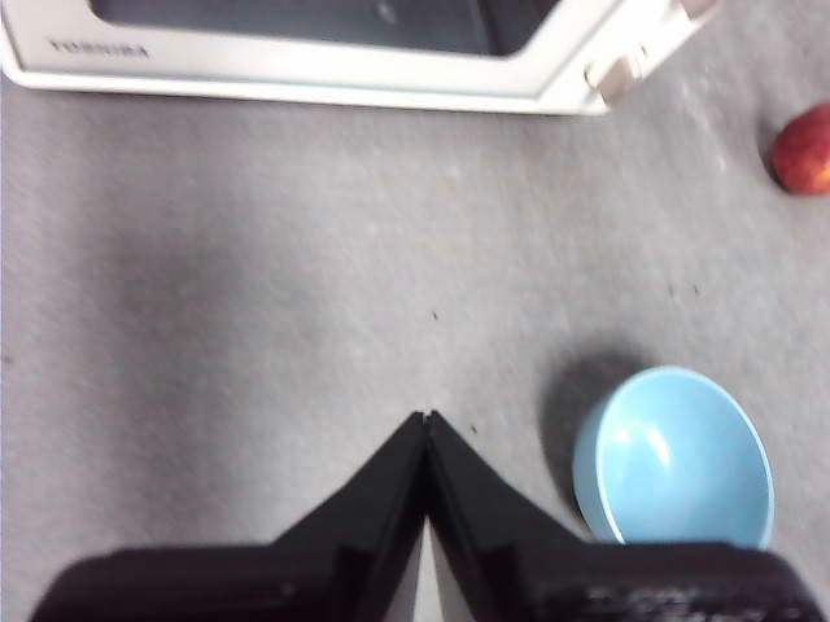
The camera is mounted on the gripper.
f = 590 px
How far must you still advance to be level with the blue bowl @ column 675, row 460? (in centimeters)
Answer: approx. 21.9 centimetres
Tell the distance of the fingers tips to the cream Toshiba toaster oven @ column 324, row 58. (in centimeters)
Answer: approx. 26.2 centimetres
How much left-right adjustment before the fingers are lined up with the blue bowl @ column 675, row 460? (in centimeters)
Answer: right 16.0 centimetres
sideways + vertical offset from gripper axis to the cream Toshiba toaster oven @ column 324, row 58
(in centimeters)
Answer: left 5.5 centimetres and up 8.7 centimetres
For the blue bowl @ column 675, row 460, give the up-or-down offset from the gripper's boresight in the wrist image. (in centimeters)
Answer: down 15.3 centimetres
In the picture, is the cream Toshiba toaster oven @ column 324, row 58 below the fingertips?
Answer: no
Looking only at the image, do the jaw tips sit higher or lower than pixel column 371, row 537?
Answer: higher
